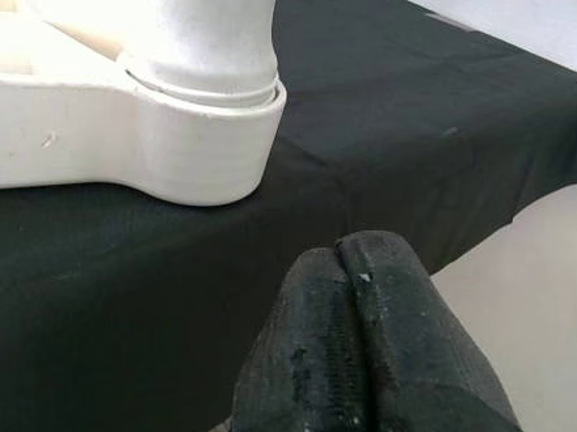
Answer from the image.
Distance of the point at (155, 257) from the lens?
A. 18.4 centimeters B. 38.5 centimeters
A
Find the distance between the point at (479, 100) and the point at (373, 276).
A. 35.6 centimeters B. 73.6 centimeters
A
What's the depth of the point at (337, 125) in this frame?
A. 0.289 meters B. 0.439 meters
A
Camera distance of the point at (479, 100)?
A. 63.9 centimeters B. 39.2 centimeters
B
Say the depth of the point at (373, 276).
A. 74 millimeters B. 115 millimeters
A
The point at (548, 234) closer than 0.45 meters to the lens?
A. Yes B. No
B
